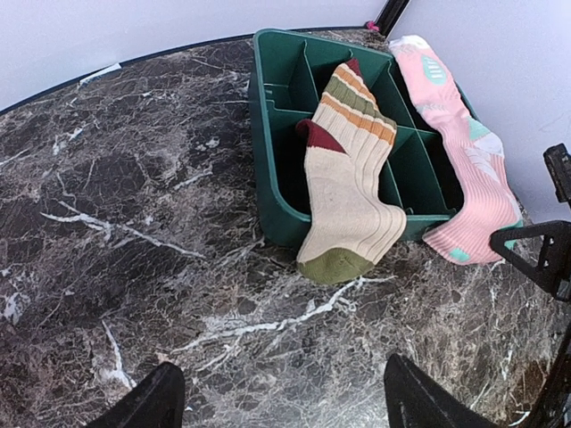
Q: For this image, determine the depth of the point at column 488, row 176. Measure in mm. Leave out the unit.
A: 270
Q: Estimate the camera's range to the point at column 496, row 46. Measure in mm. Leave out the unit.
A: 419
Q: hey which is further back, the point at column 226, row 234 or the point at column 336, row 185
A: point at column 226, row 234
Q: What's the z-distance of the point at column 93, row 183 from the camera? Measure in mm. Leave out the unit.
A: 264
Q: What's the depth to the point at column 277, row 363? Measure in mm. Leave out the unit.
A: 241
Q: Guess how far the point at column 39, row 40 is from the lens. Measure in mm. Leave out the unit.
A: 246
